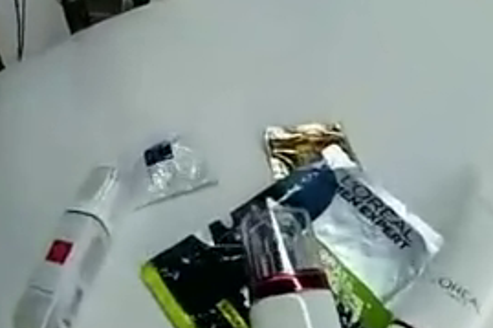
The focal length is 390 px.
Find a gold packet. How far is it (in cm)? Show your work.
Location: (295, 147)
Endpoints: (268, 154), (344, 134)
Apparent size = sqrt((344 - 268)**2 + (154 - 134)**2) = 79 px
True size ~ 6.1 cm
Distance = focal length * true size / apparent size = 390 * 6.1 / 79 = 30.1 cm
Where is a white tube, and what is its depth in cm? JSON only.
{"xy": [451, 299], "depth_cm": 17.5}
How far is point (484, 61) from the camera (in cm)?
39.5
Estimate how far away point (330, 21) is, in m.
0.446
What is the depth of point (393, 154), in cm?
28.5
